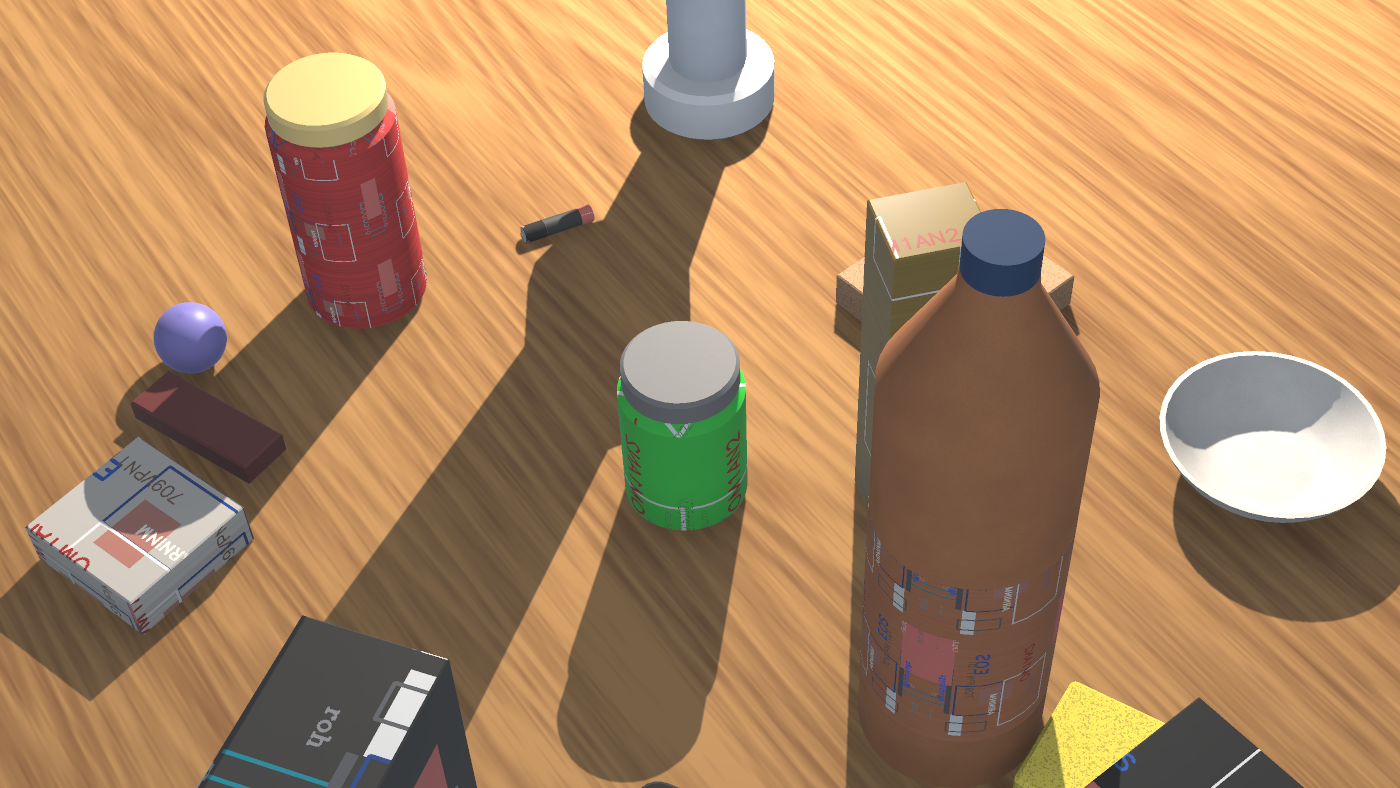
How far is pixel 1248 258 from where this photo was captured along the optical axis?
1148 mm

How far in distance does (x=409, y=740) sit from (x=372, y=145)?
39.2 centimetres

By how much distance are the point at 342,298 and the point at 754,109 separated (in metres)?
0.290

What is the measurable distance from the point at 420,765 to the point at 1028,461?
263mm

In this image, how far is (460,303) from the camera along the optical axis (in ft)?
3.748

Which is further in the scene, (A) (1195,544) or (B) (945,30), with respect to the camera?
(B) (945,30)

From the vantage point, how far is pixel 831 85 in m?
1.265

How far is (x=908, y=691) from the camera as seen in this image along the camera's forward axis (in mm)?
873

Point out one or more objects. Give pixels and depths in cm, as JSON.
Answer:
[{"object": "block", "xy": [208, 426], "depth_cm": 106.4}, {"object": "bottle", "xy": [972, 512], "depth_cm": 76.7}]

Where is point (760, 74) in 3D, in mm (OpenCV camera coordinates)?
(37, -198, 1219)

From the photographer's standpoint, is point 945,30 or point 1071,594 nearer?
point 1071,594

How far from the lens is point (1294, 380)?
1055 mm

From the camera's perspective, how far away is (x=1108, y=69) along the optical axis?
4.157ft

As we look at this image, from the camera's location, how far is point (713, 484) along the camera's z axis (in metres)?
0.996

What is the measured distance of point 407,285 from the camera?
3.667ft

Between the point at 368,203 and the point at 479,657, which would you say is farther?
the point at 368,203

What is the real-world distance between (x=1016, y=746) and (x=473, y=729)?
0.258 metres

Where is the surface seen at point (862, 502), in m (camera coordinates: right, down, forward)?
(0.085, 0.057, 1.035)
